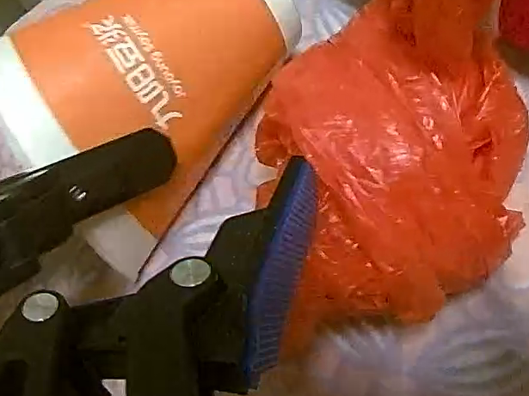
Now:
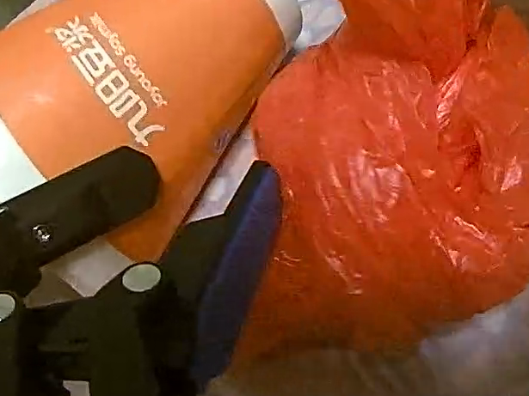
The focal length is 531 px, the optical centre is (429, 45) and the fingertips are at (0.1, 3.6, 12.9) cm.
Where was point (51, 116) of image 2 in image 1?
[85, 98]
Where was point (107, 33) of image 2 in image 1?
[138, 31]
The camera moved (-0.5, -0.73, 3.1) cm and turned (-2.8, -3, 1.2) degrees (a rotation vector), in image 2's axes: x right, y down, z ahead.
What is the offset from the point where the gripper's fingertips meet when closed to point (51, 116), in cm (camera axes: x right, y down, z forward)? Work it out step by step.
Same point in image 1: (85, 98)
Lens distortion: too large to triangulate
Depth ≈ 11.3 cm
Right of the camera ≈ -10.0 cm
Down from the camera ≈ 1.9 cm
From the fingertips = (right, down, depth) − fingertips = (-10.0, 1.9, 11.3) − (0.1, 3.6, 12.9) = (-10.1, -1.7, -1.6) cm
Is that point where the fingertips would close? no
